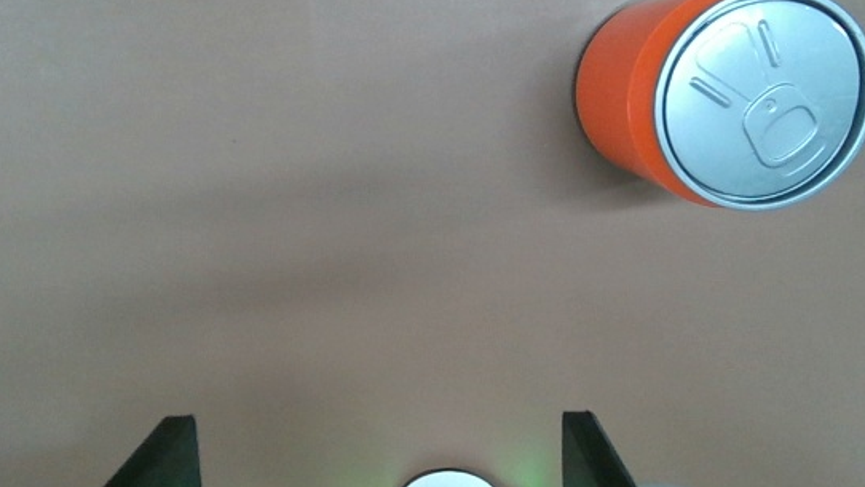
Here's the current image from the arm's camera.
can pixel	(723, 101)
